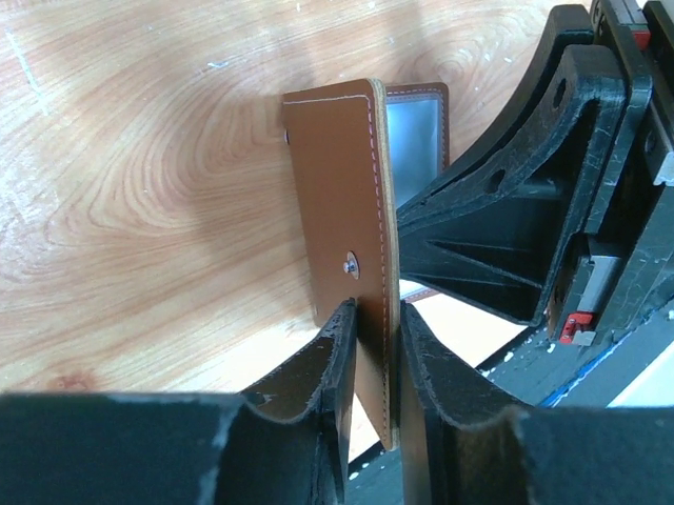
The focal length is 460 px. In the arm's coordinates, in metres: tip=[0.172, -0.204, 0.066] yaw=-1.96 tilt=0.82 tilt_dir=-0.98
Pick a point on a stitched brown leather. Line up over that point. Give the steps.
Stitched brown leather: at (335, 115)
Spot straight below the gripper: (308, 269)
Gap right in the picture ≈ -0.017 m, ignoring height (the point only appears right of the landing spot because of the viewpoint)
Gap up in the picture ≈ 0.060 m
Picture right, in the arm's axes = (cos(yaw), sin(yaw)) = (cos(-1.96), sin(-1.96)) = (-0.379, -0.925)
Picture up, in the arm's axes = (-sin(yaw), cos(yaw)) = (0.925, -0.379)
Move = gap right × picture right + gap up × picture up = -0.017 × (-0.379, -0.925) + 0.060 × (0.925, -0.379) = (0.062, -0.007) m
Target = tip + move = (0.172, -0.204) + (0.062, -0.007) = (0.234, -0.211) m
Length of the move = √(0.062² + (-0.007)²) = 0.062 m
Lined up before moving (within 0.02 m)? 0.062 ≥ 0.02, so no
